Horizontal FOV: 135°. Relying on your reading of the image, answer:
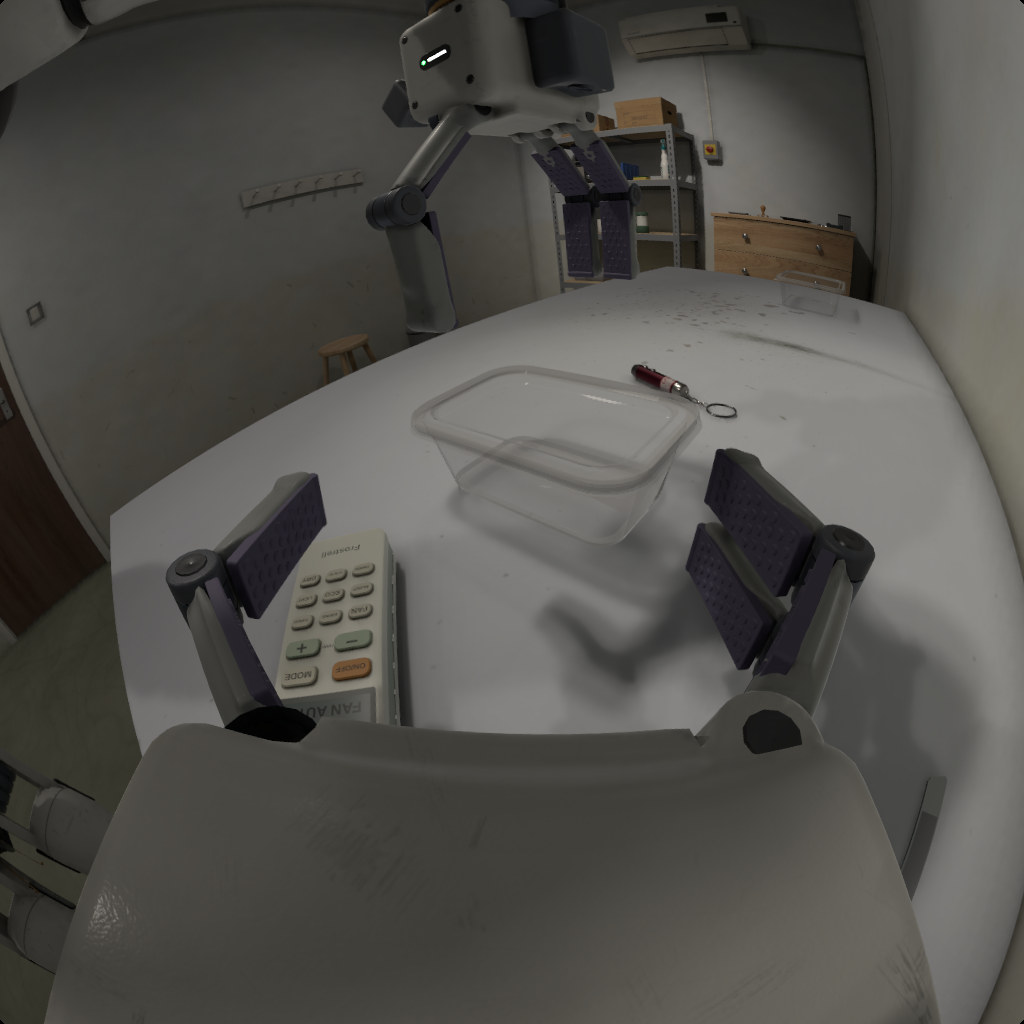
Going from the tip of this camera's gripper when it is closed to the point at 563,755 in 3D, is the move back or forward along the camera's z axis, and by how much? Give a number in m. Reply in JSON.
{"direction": "back", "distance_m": 0.090}

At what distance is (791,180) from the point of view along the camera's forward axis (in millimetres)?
1643

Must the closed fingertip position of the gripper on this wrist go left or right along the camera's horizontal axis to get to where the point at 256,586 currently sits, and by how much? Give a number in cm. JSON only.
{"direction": "left", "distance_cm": 6.2}

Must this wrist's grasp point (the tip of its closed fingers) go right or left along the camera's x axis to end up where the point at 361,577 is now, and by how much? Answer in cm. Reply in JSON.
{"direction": "left", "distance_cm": 6.9}

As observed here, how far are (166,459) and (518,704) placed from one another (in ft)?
7.896

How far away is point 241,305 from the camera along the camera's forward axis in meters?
1.772

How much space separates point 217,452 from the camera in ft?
1.315

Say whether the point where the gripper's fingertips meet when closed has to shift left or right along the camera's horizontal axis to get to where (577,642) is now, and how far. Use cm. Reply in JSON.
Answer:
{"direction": "right", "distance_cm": 2.7}

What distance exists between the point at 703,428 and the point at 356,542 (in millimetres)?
253

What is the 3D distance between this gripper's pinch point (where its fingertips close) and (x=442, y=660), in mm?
84

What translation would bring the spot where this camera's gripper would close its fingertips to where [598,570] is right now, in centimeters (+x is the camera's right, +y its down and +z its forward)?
(4.2, 3.1, 7.5)

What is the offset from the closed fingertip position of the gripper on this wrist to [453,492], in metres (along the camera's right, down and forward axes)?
(-0.037, -0.010, 0.143)

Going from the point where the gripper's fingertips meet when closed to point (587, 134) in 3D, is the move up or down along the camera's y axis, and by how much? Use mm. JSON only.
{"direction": "up", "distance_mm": 185}

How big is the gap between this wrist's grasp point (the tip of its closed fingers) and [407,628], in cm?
9.5

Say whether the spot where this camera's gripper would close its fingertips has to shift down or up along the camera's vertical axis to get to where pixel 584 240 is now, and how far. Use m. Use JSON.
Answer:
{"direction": "up", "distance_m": 0.159}

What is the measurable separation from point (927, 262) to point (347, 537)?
104.6 centimetres

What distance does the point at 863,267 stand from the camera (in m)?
1.657

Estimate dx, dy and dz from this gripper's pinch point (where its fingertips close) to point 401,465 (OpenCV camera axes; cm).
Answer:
(-8.1, -3.2, 18.0)

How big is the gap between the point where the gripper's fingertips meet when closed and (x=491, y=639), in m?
0.077

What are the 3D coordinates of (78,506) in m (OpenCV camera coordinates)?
(-2.139, -0.027, 1.382)
